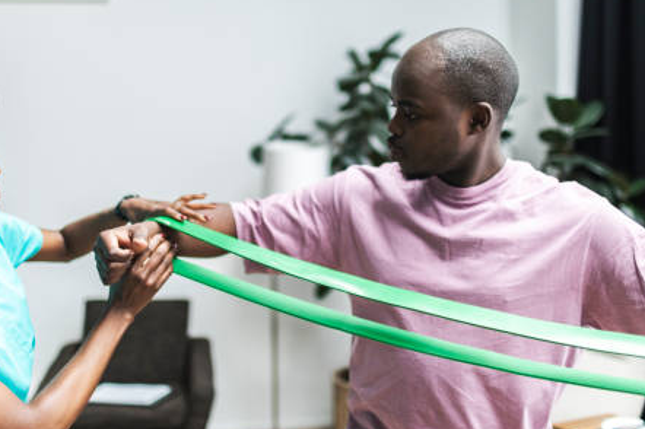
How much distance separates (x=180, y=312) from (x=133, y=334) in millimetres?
238

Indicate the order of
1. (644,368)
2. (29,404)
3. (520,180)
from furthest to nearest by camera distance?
(644,368) > (520,180) > (29,404)

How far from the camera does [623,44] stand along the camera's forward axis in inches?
140

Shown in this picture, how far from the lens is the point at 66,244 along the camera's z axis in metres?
1.69

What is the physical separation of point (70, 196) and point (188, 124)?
70 cm

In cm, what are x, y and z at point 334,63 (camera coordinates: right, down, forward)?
(7, -81, 408)

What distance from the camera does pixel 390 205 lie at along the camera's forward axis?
136 cm

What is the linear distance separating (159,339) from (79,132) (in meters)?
1.14

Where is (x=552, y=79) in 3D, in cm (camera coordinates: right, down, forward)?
(117, -69, 387)

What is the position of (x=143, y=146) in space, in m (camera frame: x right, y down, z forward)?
(-0.92, -0.35, 3.89)

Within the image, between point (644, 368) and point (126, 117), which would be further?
point (126, 117)

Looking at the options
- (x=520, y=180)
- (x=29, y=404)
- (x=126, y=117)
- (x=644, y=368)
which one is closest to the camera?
(x=29, y=404)

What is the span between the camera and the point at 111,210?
5.43ft

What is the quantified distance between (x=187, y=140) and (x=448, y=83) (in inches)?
111

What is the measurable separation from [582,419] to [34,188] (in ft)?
9.09

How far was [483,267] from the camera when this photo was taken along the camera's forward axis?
4.16 ft

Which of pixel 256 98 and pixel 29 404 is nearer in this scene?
pixel 29 404

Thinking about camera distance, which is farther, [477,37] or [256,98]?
[256,98]

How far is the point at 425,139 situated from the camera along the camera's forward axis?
1285mm

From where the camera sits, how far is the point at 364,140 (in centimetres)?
370

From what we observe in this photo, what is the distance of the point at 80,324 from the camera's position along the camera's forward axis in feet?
12.8

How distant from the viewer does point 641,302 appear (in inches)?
48.0

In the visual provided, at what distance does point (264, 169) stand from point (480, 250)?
2.35 meters
